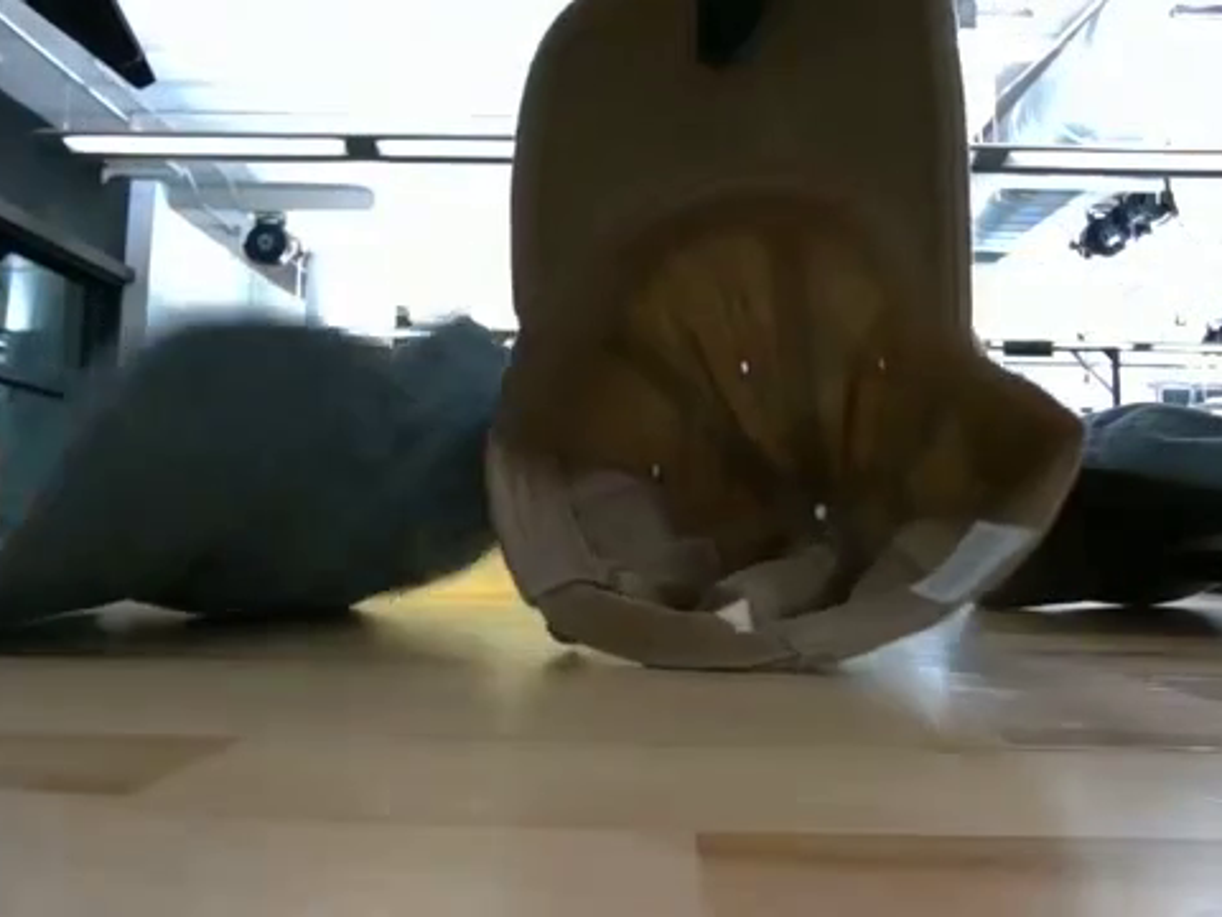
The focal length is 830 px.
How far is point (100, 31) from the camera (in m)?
0.367
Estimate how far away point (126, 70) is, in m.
0.430
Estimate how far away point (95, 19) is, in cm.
36.4
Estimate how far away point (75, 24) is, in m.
0.361
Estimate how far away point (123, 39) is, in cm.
37.2
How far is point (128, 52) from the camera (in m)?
0.376
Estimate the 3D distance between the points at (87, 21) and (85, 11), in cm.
0.4
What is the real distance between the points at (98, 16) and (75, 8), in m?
0.008
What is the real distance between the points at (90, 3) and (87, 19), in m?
0.006
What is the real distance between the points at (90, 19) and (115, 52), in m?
0.015
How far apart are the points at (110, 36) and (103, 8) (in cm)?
1.1
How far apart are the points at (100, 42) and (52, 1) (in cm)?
2.1
